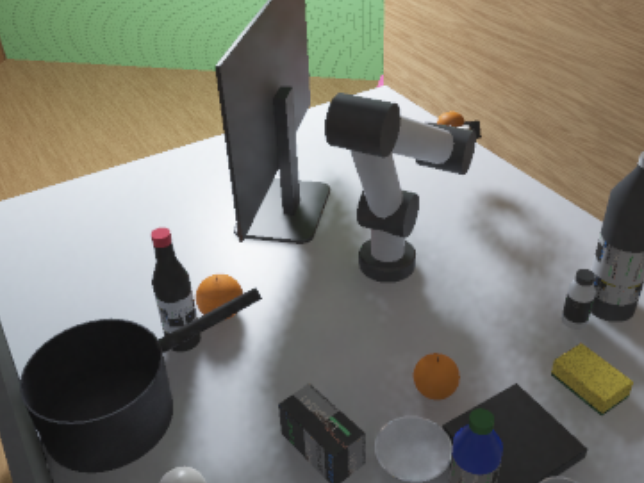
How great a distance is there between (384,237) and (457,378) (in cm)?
31.5

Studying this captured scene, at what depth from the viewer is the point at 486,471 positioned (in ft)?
2.88

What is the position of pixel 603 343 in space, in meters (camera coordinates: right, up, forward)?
(0.477, -0.172, 1.184)

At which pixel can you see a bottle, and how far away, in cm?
(475, 467), 87.3 cm

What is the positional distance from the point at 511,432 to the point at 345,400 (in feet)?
0.84

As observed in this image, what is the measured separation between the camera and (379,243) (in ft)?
4.26

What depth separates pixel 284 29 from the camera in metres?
1.37

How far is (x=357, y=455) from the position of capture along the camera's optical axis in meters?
0.99

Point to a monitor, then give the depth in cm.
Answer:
[270,120], 133.4 cm

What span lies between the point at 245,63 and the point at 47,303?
58.1 cm

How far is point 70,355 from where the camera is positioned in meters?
1.12

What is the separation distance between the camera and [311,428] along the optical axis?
986 millimetres

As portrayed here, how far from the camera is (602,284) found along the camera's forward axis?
3.910 feet

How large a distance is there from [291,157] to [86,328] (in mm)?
528

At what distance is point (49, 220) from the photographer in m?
1.53

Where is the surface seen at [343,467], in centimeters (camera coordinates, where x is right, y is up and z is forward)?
(3.0, -31.2, 98.0)

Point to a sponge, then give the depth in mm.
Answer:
[591,378], 1080 mm
